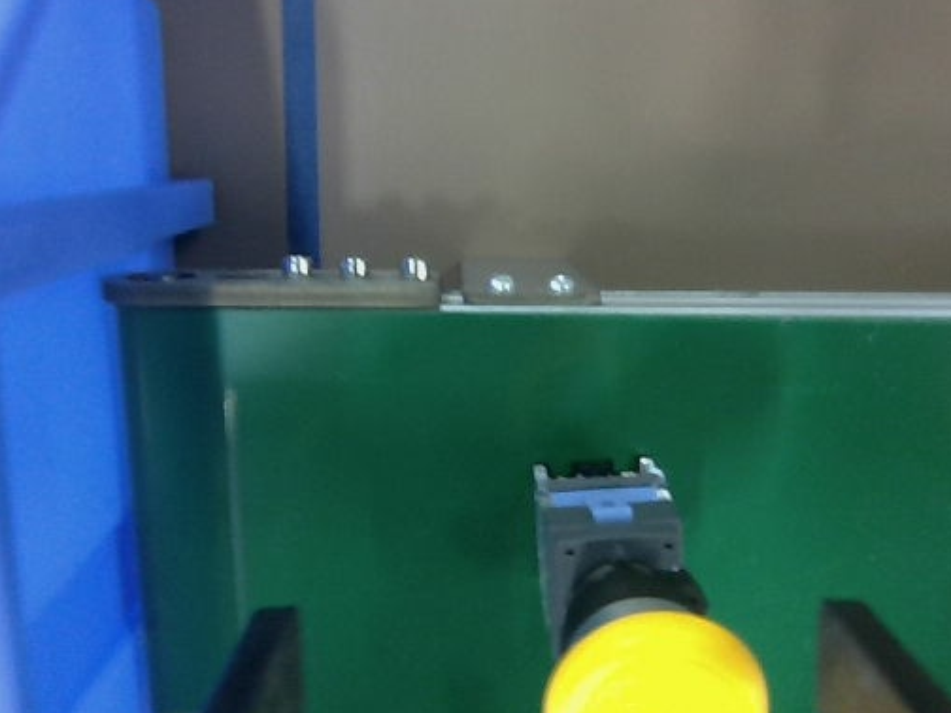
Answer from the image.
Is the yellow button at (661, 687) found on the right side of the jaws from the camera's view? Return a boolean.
True
